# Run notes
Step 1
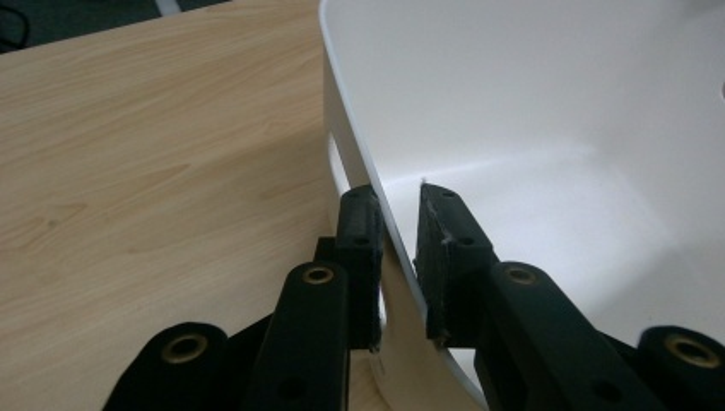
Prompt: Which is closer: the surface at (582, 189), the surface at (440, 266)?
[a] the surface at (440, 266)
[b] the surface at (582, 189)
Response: a

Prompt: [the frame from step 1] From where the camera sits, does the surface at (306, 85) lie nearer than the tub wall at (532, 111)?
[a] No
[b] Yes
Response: a

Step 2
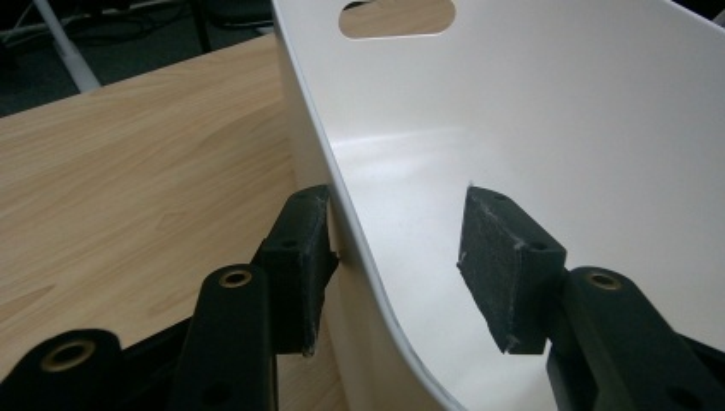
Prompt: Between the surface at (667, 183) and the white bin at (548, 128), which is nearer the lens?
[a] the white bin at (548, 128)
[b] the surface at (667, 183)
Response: b

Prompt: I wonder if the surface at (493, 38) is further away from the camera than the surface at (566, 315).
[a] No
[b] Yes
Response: b

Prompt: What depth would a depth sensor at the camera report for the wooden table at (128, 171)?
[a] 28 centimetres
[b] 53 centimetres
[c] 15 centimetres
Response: a

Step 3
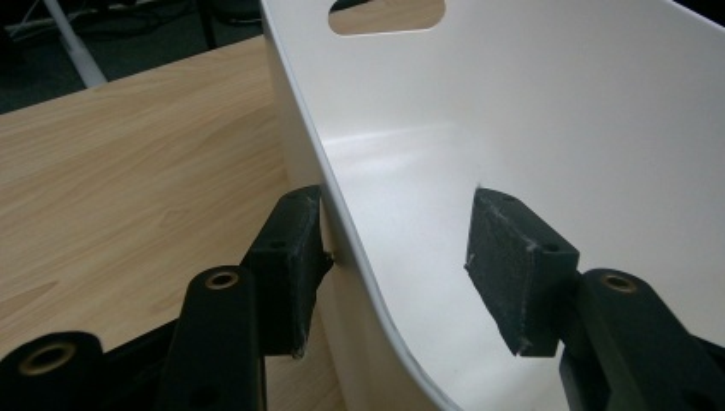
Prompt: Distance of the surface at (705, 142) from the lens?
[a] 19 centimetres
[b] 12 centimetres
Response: a

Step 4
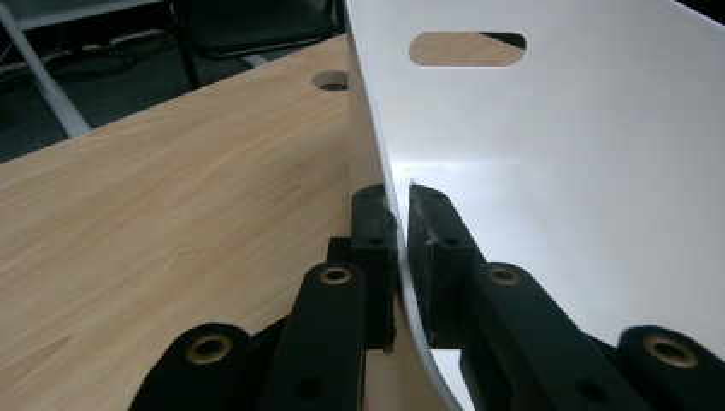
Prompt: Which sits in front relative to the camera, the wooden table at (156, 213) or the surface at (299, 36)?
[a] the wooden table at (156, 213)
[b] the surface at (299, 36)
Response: a

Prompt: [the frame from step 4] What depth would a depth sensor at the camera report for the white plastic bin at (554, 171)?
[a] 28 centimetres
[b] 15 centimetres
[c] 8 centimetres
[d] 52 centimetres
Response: a

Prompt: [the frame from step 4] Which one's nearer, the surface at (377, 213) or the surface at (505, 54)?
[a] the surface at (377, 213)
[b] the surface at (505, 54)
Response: a

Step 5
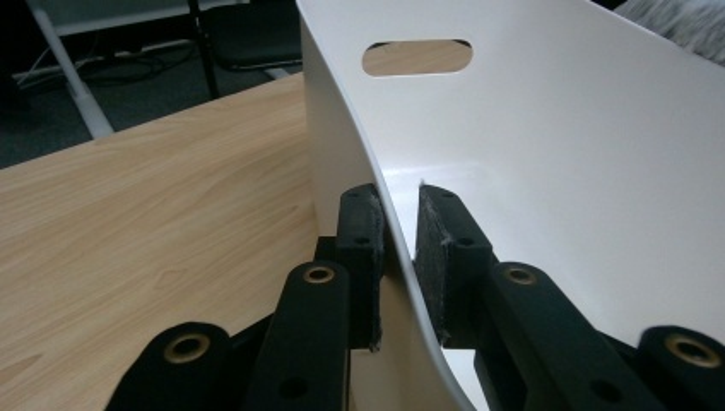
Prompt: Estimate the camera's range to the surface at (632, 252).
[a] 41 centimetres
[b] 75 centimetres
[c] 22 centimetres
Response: c

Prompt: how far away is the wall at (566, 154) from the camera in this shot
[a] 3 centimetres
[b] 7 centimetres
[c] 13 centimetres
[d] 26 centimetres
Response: d

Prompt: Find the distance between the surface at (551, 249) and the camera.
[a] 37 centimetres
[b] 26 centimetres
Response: b

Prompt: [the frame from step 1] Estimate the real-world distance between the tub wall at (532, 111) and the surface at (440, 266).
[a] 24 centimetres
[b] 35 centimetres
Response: a

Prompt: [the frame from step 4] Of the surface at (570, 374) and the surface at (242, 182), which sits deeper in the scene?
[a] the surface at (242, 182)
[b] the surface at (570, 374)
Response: a

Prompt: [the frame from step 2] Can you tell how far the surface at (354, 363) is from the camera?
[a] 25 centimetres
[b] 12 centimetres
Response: b

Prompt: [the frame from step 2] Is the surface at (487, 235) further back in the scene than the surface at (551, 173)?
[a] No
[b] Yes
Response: a

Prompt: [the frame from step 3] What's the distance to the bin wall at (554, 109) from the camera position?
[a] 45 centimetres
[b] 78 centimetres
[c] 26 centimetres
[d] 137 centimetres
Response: c

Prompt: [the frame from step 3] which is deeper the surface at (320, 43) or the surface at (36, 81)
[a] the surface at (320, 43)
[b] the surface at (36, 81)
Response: b

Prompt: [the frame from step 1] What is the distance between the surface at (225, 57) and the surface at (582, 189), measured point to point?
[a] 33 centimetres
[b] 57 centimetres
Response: a

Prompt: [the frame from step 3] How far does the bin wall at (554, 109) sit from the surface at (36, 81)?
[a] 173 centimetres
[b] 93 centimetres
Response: a

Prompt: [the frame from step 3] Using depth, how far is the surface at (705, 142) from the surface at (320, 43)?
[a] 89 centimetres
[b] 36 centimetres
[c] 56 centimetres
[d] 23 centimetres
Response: d

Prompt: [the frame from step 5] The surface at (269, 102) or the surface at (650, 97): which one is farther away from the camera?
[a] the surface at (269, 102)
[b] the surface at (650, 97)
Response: a

